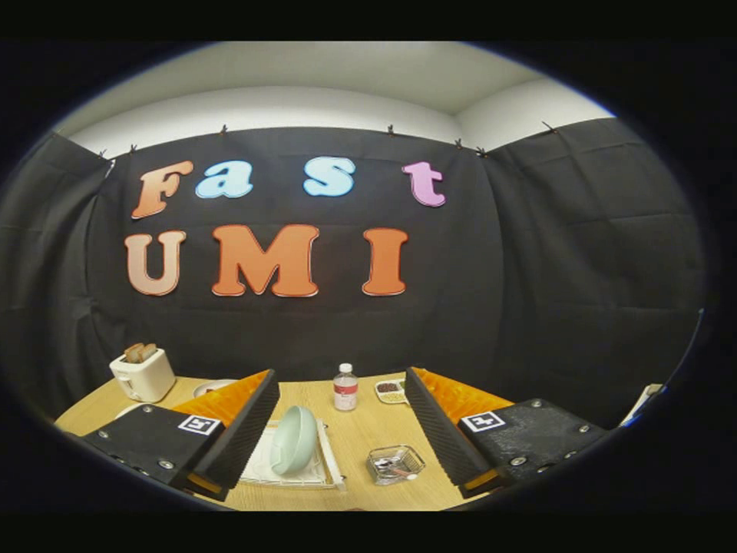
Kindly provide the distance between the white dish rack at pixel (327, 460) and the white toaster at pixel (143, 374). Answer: roughly 51.3 cm
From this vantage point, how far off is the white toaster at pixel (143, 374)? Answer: roughly 39.2 cm
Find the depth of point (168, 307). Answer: roughly 65.6 cm
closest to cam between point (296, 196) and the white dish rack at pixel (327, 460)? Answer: the white dish rack at pixel (327, 460)
